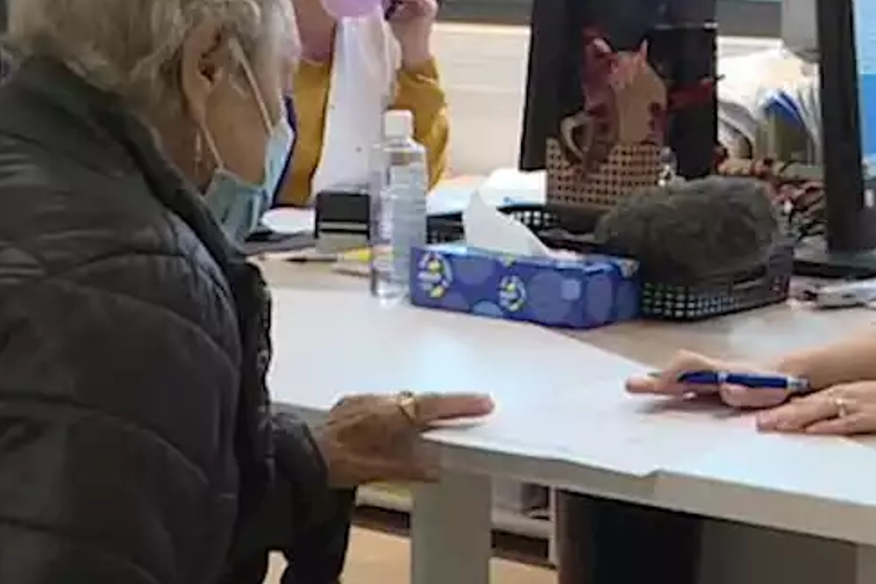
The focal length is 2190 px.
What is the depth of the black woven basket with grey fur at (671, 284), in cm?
229.3
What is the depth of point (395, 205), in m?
2.461
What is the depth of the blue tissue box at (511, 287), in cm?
226.8
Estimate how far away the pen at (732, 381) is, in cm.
188.6
